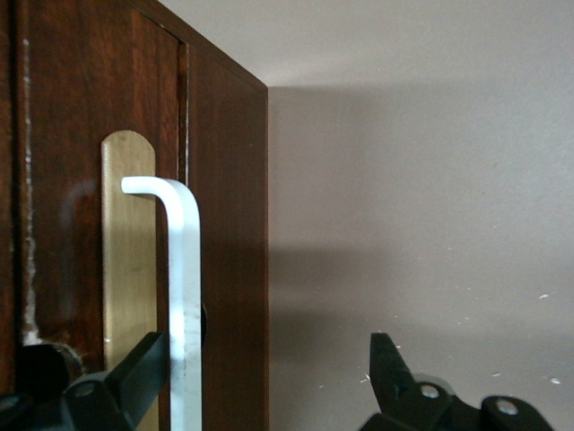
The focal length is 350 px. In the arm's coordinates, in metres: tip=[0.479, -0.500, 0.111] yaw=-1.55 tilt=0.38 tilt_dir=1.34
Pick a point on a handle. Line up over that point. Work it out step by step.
Handle: at (180, 204)
Where the gripper would land: (332, 297)
Error right in the image ≈ -0.021 m
Error up in the image ≈ 0.068 m
Image right, in the arm's axes = (cos(yaw), sin(yaw)) = (cos(-1.55), sin(-1.55)) = (0.021, -1.000)
Image up, in the arm's axes = (-sin(yaw), cos(yaw)) = (1.000, 0.021)
Move = error right * image right + error up * image up = -0.021 * (0.021, -1.000) + 0.068 * (1.000, 0.021) = (0.068, 0.022) m
New position = tip + move = (0.479, -0.500) + (0.068, 0.022) = (0.547, -0.478) m
Distance to move = sqrt(0.068^2 + 0.022^2) = 0.071 m
Lined up before moving (within 0.02 m)? 0.071 >= 0.02, so no
